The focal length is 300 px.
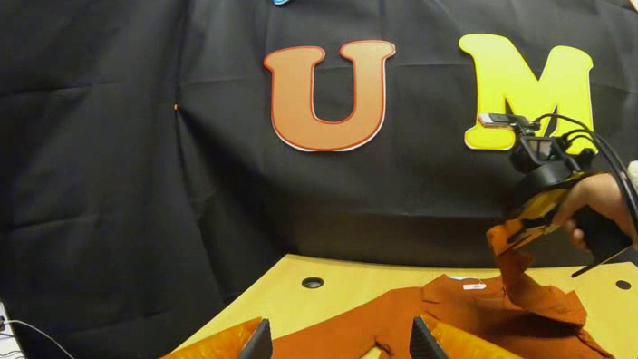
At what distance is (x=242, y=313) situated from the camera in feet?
1.723

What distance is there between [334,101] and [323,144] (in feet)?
0.387

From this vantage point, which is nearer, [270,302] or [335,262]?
[270,302]

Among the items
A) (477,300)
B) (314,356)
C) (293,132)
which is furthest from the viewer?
(293,132)

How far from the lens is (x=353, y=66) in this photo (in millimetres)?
618

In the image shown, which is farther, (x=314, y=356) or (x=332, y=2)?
(x=332, y=2)

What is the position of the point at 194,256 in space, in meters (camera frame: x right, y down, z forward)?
(-0.368, 0.243, 0.763)

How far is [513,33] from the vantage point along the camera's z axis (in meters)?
0.466

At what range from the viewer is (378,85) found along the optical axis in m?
0.604

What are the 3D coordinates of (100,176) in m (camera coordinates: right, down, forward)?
(-0.585, -0.027, 0.612)

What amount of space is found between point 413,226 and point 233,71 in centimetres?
64.2

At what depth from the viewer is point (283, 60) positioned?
0.673 m

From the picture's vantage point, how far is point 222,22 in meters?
0.683

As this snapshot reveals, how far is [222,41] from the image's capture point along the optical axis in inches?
27.24

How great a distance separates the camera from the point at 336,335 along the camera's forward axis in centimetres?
43.8

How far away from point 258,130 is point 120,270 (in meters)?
0.582

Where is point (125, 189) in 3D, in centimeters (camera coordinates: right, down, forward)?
(-52.5, 1.5, 65.9)

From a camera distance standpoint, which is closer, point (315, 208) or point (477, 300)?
point (477, 300)

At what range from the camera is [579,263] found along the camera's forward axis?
507 mm

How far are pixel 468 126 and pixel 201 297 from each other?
34.71 inches

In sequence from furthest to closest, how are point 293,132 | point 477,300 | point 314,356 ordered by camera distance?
point 293,132, point 477,300, point 314,356

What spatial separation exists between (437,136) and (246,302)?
1.903 feet

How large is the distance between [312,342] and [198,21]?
953 mm
